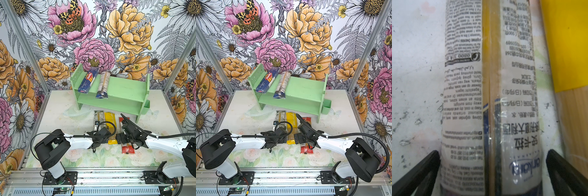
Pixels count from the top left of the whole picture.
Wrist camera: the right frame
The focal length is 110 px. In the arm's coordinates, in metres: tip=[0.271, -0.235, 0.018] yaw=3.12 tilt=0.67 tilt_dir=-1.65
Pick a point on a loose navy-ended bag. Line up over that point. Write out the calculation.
Loose navy-ended bag: at (490, 101)
Spot straight below the gripper: (493, 158)
Gap right in the image ≈ -0.003 m
Gap up in the image ≈ 0.041 m
Image right, in the arm's axes = (cos(yaw), sin(yaw)) = (cos(3.12), sin(3.12)) = (-1.000, 0.022)
Image up, in the arm's axes = (-sin(yaw), cos(yaw)) = (-0.022, -1.000)
Move = gap right × image right + gap up × image up = -0.003 × (-1.000, 0.022) + 0.041 × (-0.022, -1.000) = (0.002, -0.041) m
New position = tip + move = (0.271, -0.235) + (0.002, -0.041) = (0.273, -0.276) m
Length of the move = √(0.002² + (-0.041)²) = 0.041 m
Lined up before moving (within 0.02 m)? 0.041 ≥ 0.02, so no
